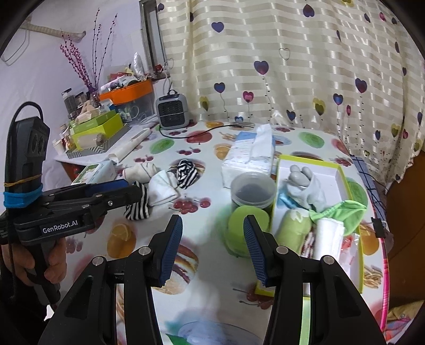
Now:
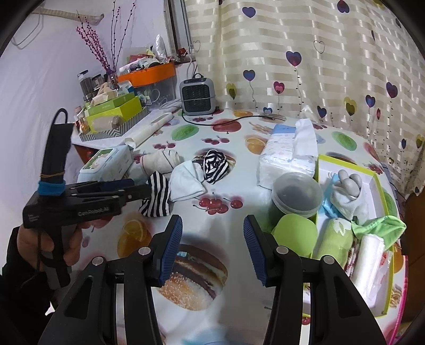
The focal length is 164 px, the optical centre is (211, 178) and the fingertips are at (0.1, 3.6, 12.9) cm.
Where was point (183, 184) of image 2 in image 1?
[158, 190]
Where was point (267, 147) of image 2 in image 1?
[229, 153]
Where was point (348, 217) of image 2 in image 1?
[305, 206]
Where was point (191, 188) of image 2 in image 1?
[166, 193]
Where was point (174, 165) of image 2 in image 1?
[152, 175]
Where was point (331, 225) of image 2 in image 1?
[288, 214]
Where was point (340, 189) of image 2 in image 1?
[289, 181]
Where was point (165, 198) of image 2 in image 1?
[145, 204]
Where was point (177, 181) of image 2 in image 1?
[153, 188]
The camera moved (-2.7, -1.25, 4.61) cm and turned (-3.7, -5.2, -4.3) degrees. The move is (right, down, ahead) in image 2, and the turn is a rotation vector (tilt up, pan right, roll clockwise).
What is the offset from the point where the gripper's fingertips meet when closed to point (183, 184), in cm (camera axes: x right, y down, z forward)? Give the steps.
Same point in image 1: (158, 190)
Lens distortion: small
With the camera's turn undone = (158, 190) rotated by (3.7, 5.2, 4.3) degrees = (174, 176)
Shift in x = 174 − 183 = -9 px, too small to triangulate
Depth by eye ≈ 25.8 cm
Right of the camera = (x − centre x) × depth ÷ focal length = (183 − 211) × 25.8 ÷ 164 = -4.4 cm
Down from the camera = (y − centre y) × depth ÷ focal length = (184 − 178) × 25.8 ÷ 164 = 0.9 cm
Offset = (right, down, depth) − fingertips = (-4.4, 0.9, 25.8) − (0.1, 3.6, 12.9) = (-4.5, -2.7, 12.9) cm
Would the fingertips close on that exact spot? no
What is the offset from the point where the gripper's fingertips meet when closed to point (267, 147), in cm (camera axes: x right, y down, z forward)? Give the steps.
Same point in image 1: (229, 153)
Lens distortion: too large to triangulate
Depth by eye ≈ 25.7 cm
Right of the camera ≈ 9.4 cm
Down from the camera ≈ -5.1 cm
Offset = (right, down, depth) − fingertips = (9.4, -5.1, 25.7) − (0.1, 3.6, 12.9) = (9.3, -8.7, 12.8) cm
Would the fingertips close on that exact spot? no
